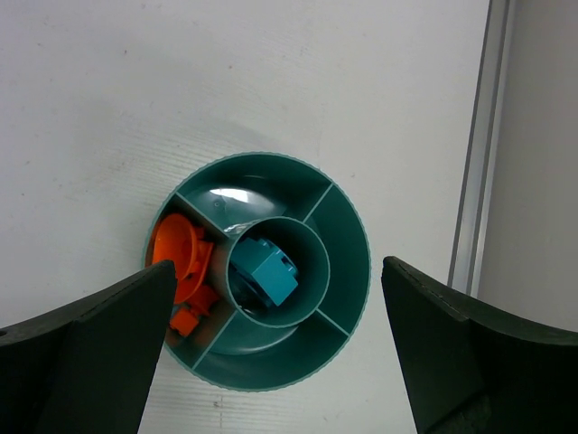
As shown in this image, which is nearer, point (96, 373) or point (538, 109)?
point (96, 373)

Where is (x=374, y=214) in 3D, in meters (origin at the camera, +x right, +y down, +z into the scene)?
(0.085, -0.005, 0.363)

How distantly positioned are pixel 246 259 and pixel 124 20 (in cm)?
23.4

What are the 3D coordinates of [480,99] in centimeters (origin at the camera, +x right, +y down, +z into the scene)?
(23.1, -14.7, 43.3)

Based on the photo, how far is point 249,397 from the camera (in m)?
0.306

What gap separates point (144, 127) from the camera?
0.293 meters

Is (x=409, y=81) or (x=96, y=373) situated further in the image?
(x=409, y=81)

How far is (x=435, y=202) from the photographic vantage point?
392 mm

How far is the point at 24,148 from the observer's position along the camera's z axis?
263 millimetres

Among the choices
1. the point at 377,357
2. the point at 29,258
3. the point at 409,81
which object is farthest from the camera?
the point at 409,81

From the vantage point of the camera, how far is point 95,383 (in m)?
0.087

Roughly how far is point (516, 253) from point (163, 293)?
0.411 meters

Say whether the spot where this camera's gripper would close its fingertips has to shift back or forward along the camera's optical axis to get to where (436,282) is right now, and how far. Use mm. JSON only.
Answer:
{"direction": "back", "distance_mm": 39}

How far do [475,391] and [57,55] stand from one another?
0.339 m

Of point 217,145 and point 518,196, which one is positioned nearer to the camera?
point 217,145

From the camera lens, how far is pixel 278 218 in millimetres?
202

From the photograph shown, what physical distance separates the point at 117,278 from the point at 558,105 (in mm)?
493

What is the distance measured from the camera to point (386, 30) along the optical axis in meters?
0.385

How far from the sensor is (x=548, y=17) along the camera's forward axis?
446 mm

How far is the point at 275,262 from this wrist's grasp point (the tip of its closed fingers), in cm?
5.8

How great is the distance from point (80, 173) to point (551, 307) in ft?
1.491

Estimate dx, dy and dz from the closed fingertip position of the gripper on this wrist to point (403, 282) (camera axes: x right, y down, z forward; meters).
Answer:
(0.043, 0.002, -0.029)

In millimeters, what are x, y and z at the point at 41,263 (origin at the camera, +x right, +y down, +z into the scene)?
(-184, 33, 261)

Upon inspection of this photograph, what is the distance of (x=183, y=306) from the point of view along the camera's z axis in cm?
25.0

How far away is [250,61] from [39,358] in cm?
31.3

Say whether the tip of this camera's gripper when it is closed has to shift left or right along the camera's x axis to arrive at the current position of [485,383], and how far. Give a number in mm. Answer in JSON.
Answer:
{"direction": "right", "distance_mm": 44}

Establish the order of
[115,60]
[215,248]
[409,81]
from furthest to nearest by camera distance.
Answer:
[409,81]
[115,60]
[215,248]
